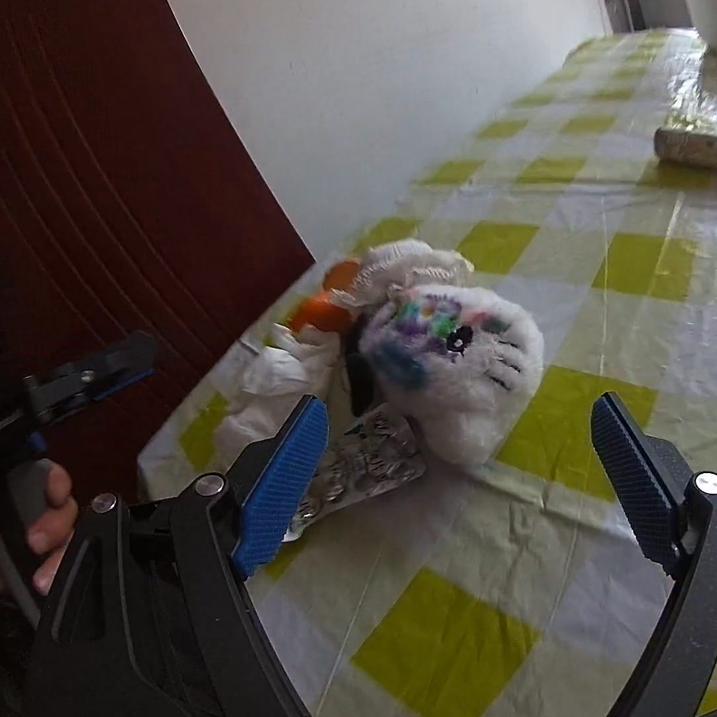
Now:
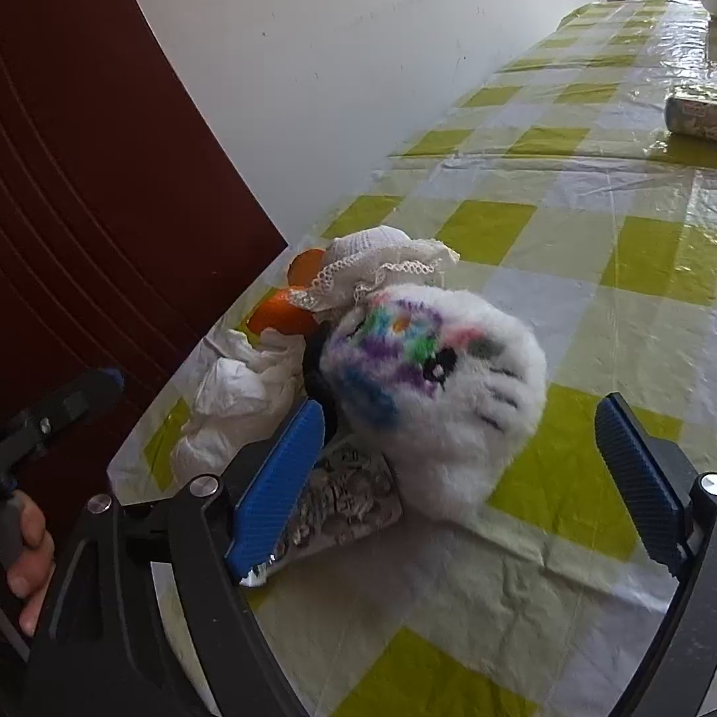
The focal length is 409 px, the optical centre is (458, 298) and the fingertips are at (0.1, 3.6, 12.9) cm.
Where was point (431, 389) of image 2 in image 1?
[453, 356]
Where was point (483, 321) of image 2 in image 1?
[493, 307]
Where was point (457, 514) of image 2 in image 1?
[472, 460]
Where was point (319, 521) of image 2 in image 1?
[352, 481]
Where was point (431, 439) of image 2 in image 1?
[453, 393]
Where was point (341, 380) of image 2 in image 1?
[378, 356]
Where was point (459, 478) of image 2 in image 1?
[475, 425]
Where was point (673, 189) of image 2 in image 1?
[658, 208]
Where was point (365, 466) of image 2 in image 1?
[393, 434]
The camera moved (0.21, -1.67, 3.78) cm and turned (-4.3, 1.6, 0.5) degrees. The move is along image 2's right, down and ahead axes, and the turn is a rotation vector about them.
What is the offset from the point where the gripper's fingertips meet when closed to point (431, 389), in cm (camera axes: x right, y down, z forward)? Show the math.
Same point in image 1: (453, 356)
Lens distortion: small
Corrected for the turn = (453, 356) rotated by (4.3, -1.6, -0.5) degrees = (442, 325)
Parallax in y = 325 − 389 = -64 px
Pixels from centre = 325 − 298 = 27 px
Depth = (focal length × move down − pixels from centre × move ahead) ÷ parallax = (409 × (-1.67) − 27 × 3.78) ÷ (-64) = (-683.03 − 102.06) ÷ (-64) = -785.09 ÷ (-64) = 12.3 cm
Right of the camera = (x − centre x) × depth ÷ focal length = (431 − 458) × 12.3 ÷ 409 = -0.8 cm
Down from the camera = (y − centre y) × depth ÷ focal length = (389 − 298) × 12.3 ÷ 409 = 2.7 cm
From the fingertips = (right, down, depth) − fingertips = (-0.8, 2.7, 12.3) − (0.1, 3.6, 12.9) = (-0.9, -0.9, -0.6) cm
Between the fingers? yes
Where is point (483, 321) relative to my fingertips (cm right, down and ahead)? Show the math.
Same point in image 1: (493, 307)
Lens distortion: small
Corrected for the turn = (493, 307) rotated by (4.3, -1.6, -0.5) degrees = (481, 276)
Parallax in y = 276 − 321 = -45 px
Pixels from centre = 276 − 298 = -22 px
Depth = (focal length × move down − pixels from centre × move ahead) ÷ parallax = (409 × (-1.67) − (-22) × 3.78) ÷ (-45) = (-683.03 − (-83.16)) ÷ (-45) = -599.87 ÷ (-45) = 13.3 cm
Right of the camera = (x − centre x) × depth ÷ focal length = (483 − 458) × 13.3 ÷ 409 = 0.8 cm
Down from the camera = (y − centre y) × depth ÷ focal length = (321 − 298) × 13.3 ÷ 409 = 0.7 cm
From the fingertips = (right, down, depth) − fingertips = (0.8, 0.7, 13.3) − (0.1, 3.6, 12.9) = (0.7, -2.9, 0.4) cm
Between the fingers? no
